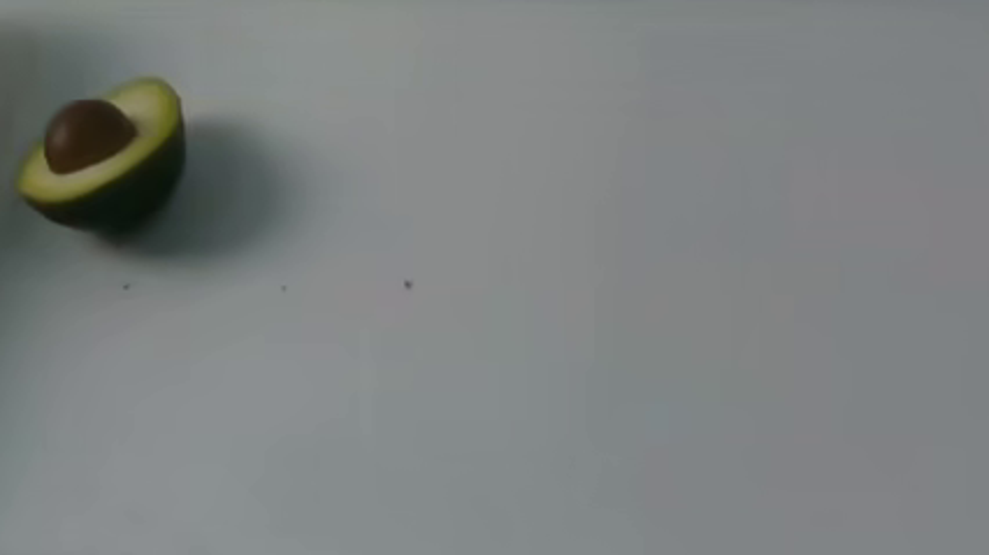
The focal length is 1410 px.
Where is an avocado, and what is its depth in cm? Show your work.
Pixel: (100, 156)
Edges: (63, 226), (162, 82)
Apparent size = √((162 − 63)² + (226 − 82)²) = 175 px
Real size ≈ 7.2 cm
Distance = focal length × real size ÷ apparent size = 1410 × 7.2 ÷ 175 = 58.0 cm
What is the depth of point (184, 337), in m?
0.530
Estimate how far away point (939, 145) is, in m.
0.595
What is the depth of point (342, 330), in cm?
53.3
